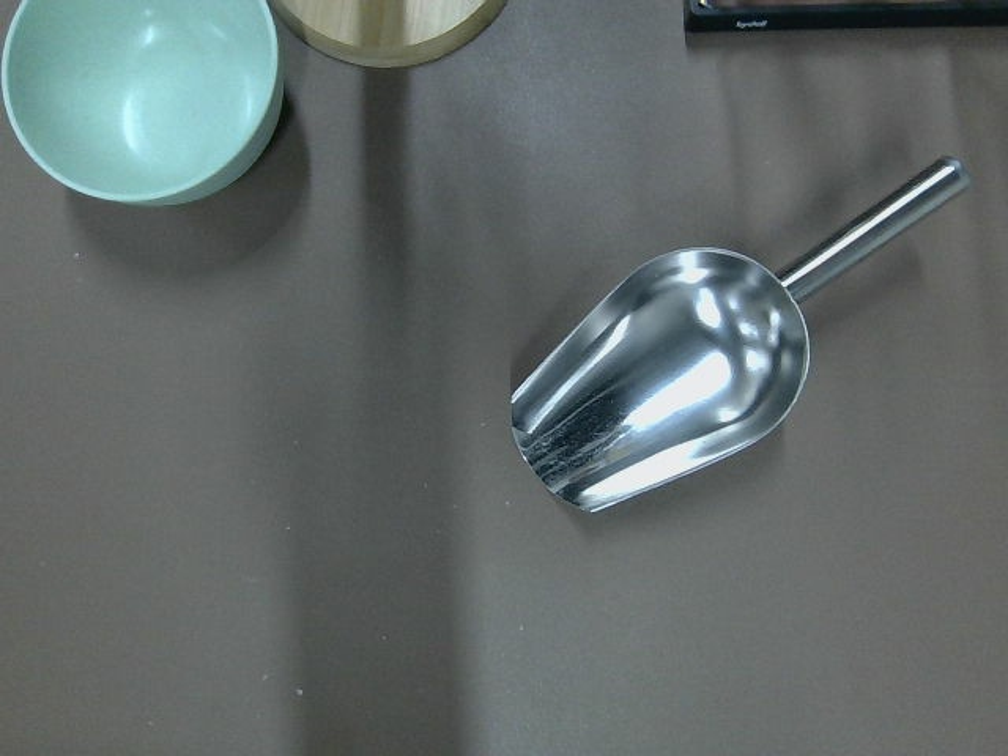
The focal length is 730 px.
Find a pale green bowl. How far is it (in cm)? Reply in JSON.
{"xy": [145, 101], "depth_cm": 39.1}
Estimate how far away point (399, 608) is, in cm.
37.1
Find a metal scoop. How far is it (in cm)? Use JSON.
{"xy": [684, 369], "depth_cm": 35.3}
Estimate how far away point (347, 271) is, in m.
0.387
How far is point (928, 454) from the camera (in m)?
0.364
